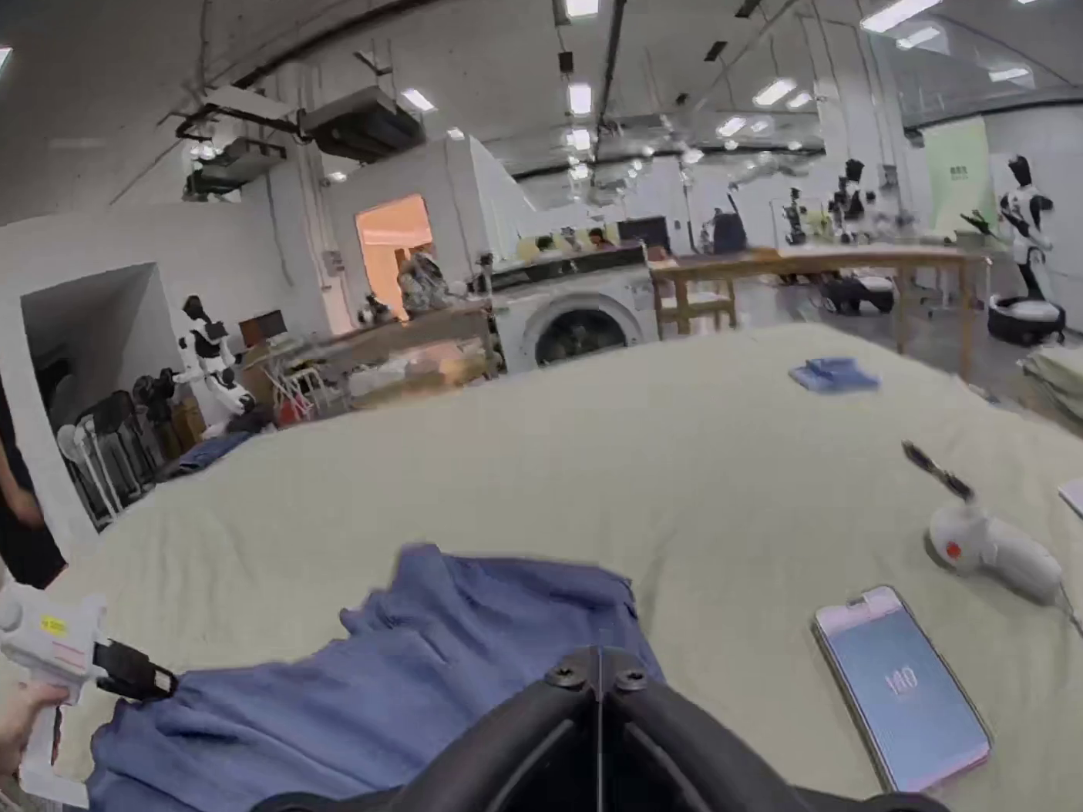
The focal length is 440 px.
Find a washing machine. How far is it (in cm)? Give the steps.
Location: (565, 307)
Opposite edges: (496, 324), (651, 287)
Size in the image = sqrt((651 - 496)^2 + (324 - 287)^2) = 159 px
Physical size ≈ 59.0 cm
Depth = focal length * physical size / size in the image = 440 * 59.0 / 159 = 163.3 cm
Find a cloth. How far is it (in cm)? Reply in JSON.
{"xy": [344, 723], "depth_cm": 26.1}
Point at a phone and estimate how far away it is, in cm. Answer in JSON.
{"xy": [925, 735], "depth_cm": 17.6}
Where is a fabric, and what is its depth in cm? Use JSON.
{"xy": [745, 501], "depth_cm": 43.8}
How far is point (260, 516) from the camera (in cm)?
60.5
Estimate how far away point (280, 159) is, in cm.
401.6
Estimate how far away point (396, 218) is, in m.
5.596
